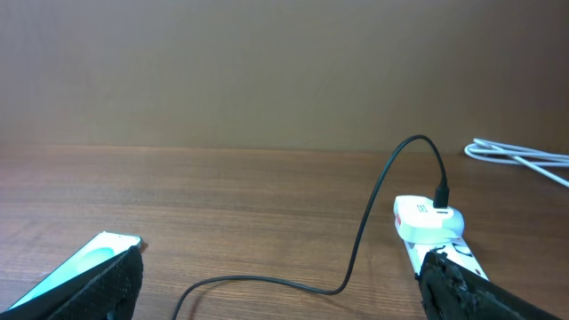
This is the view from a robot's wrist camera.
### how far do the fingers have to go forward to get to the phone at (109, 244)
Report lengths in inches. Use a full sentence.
The approach-axis offset between the TCP and the phone at (109, 244) is 8.5 inches.

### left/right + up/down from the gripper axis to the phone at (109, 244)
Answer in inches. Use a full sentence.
In the end effector's frame, pointing the fingers straight at the phone at (109, 244) calls for a shift of 8.7 inches left and 7.1 inches down.

